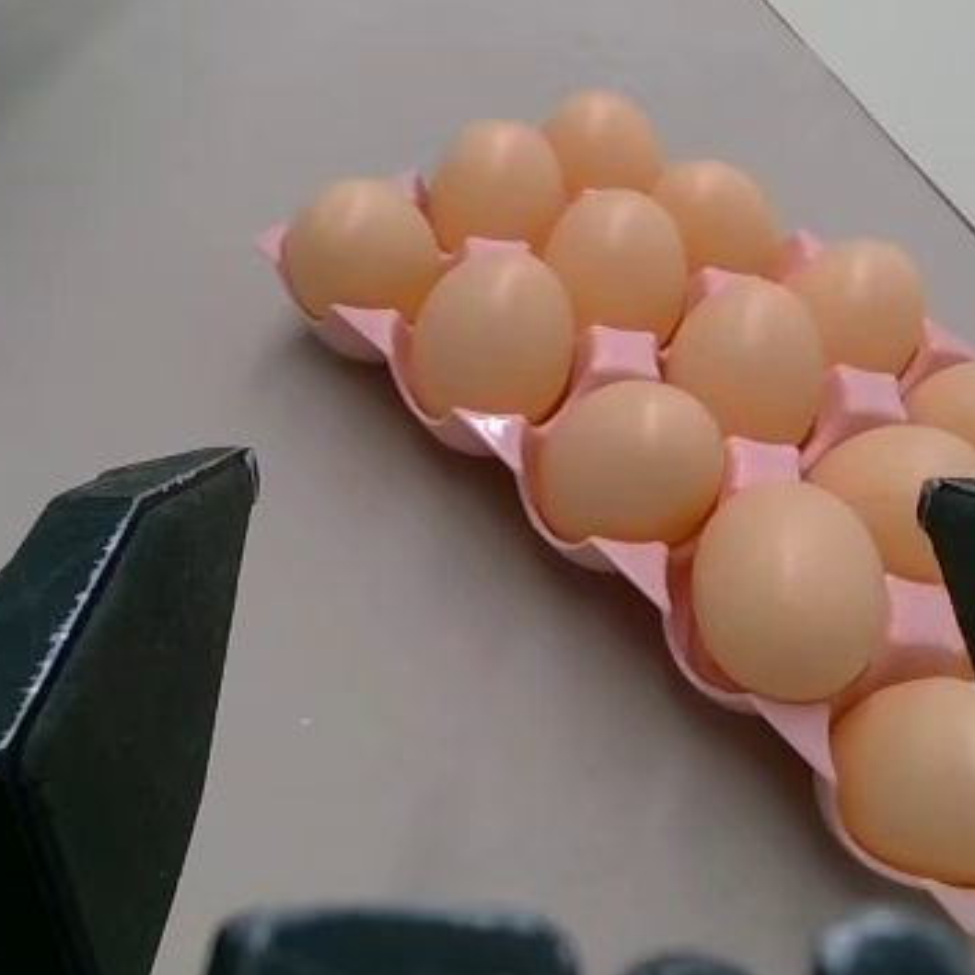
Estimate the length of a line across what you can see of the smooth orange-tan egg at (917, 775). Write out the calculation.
Real size ≈ 3.7 cm
Opposite edges: (887, 688), (956, 883)
Size in pixels = √((956 - 887)² + (883 - 688)²) = 207 px
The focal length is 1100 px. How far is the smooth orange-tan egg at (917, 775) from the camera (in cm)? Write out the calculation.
Distance = focal length × real size / size in pixels = 1100 × 3.7 / 207 = 19.7 cm
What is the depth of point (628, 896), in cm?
21.2
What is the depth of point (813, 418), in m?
0.276
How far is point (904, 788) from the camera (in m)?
0.204
